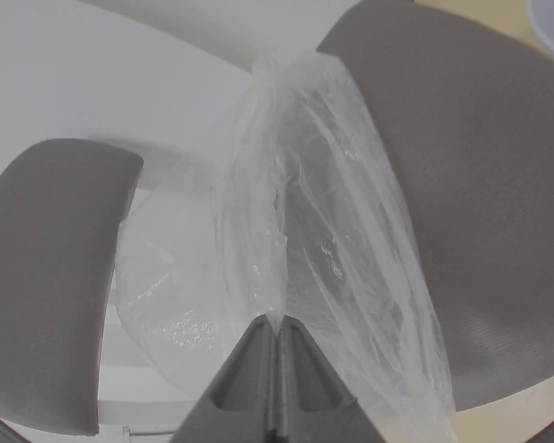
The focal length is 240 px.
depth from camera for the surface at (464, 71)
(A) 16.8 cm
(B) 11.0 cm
B

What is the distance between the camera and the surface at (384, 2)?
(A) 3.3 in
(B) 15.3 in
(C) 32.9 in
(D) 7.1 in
D

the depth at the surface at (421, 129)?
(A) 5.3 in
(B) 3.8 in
A

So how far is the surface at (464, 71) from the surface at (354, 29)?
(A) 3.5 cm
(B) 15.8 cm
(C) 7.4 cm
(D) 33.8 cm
B

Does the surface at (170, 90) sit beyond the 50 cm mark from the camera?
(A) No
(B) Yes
A

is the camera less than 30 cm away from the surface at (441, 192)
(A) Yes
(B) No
A

